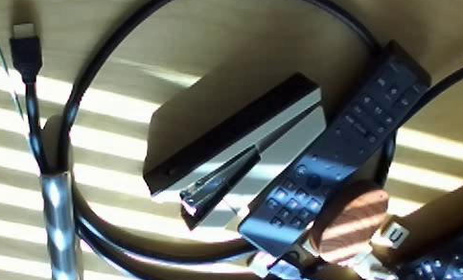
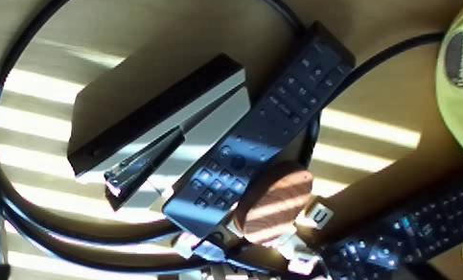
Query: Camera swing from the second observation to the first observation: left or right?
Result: Left.
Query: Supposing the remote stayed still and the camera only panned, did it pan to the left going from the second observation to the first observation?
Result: Yes.
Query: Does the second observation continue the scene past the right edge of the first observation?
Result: Yes.
